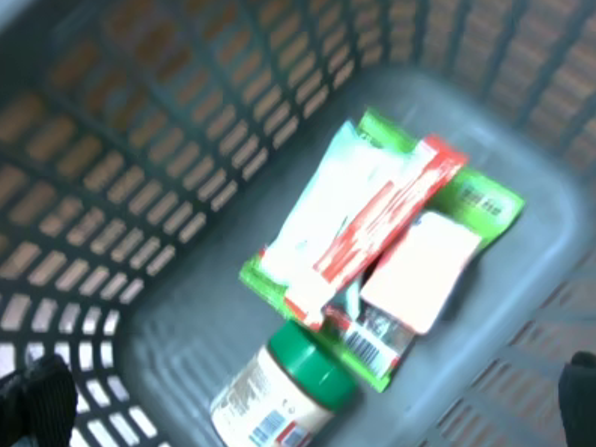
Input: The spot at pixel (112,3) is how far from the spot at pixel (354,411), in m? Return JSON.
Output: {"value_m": 0.302}
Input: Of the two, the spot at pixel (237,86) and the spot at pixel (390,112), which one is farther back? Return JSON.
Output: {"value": "spot at pixel (390,112)"}
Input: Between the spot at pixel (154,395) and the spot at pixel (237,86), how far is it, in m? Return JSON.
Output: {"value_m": 0.247}
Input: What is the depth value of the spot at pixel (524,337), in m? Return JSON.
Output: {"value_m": 0.319}
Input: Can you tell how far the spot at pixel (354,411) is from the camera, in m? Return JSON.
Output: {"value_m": 0.360}
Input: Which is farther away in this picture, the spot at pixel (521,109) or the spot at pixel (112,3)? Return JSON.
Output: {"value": "spot at pixel (521,109)"}
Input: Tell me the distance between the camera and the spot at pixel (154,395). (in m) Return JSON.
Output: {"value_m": 0.393}
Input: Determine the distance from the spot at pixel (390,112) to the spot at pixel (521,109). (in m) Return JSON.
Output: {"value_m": 0.105}
